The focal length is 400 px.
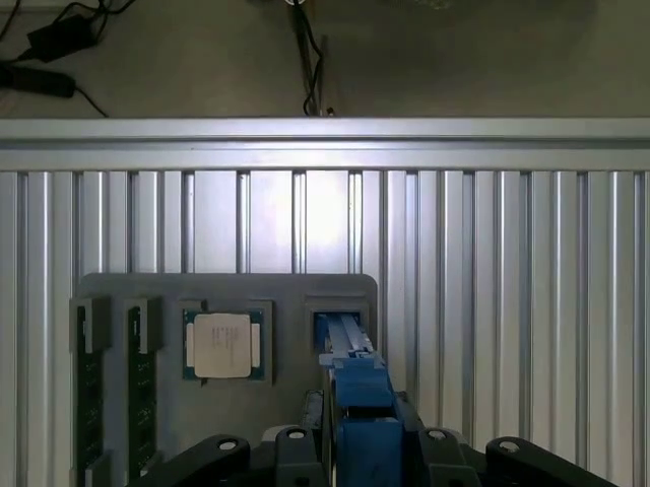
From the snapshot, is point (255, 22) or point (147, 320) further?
point (255, 22)

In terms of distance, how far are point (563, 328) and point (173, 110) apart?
1.133m

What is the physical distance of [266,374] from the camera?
0.262 m

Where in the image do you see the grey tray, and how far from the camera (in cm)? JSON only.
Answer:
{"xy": [284, 294], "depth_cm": 27.3}

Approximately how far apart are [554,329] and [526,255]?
0.181 ft

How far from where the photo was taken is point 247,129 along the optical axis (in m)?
0.280

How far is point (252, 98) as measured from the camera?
3.683ft

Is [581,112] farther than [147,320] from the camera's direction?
Yes

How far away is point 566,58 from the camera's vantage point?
1.105 m

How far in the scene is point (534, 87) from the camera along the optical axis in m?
1.099

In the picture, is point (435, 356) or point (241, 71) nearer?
point (435, 356)

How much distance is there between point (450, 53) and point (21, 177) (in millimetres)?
1113

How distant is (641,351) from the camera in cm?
27.7

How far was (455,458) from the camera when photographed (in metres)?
0.093

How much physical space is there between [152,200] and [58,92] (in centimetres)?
112.8

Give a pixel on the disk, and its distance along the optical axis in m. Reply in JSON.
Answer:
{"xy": [356, 391], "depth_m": 0.118}

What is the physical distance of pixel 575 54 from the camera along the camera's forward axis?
1106 millimetres

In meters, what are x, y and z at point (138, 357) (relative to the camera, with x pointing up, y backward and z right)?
(-0.070, -0.255, -0.119)

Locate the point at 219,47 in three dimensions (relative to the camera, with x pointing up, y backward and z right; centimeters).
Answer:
(57.2, -112.8, -29.7)
